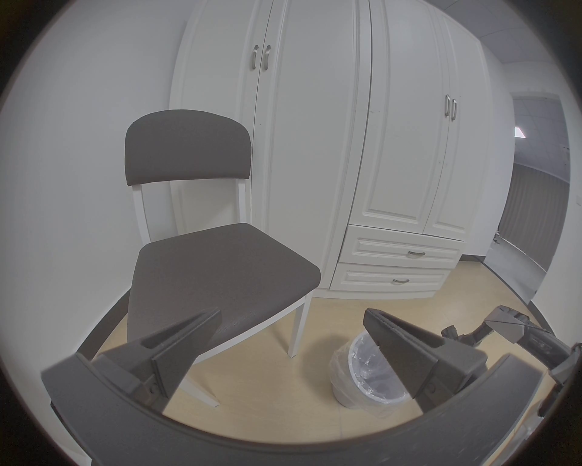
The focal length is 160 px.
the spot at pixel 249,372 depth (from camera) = 17.4 inches
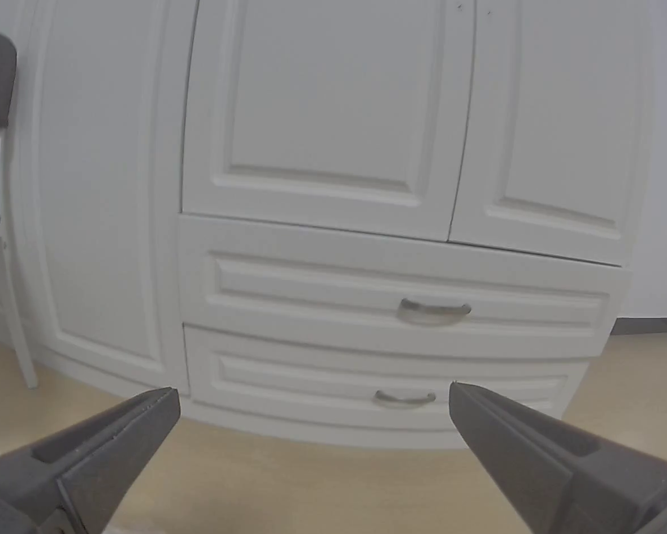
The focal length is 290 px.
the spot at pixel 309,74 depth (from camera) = 13.4 inches
